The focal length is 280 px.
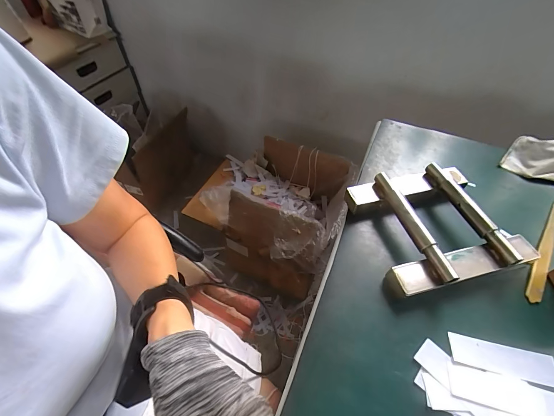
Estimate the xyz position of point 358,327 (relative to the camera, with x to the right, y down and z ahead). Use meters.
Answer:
(0.097, 0.141, 0.326)

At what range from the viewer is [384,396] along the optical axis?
0.28 meters

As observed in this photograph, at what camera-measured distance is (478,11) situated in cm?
88.4

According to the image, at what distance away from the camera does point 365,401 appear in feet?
0.92

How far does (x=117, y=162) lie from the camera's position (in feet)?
0.84

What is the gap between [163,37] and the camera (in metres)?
1.25

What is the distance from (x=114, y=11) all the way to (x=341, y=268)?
152.2cm

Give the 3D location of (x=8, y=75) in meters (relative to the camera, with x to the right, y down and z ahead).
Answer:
(-0.161, -0.079, 0.166)

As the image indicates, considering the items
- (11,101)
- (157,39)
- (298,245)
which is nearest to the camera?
(11,101)

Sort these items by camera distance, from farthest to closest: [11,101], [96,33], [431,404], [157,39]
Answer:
[157,39]
[96,33]
[431,404]
[11,101]

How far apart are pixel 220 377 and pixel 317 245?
1.932 ft

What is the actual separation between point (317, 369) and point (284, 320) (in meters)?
0.75

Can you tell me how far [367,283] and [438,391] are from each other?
128 millimetres

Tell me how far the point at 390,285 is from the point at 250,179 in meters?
0.79

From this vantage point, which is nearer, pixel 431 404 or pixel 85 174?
pixel 85 174

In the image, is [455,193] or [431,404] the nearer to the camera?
[431,404]

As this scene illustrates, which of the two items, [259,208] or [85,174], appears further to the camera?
[259,208]

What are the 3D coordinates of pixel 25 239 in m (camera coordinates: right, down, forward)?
(-0.164, 0.021, 0.180)

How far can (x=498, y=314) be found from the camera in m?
0.34

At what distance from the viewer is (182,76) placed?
1363 millimetres

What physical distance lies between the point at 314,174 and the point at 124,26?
113.5cm

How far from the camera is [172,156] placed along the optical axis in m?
1.29

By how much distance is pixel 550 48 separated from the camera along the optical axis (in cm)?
93.6
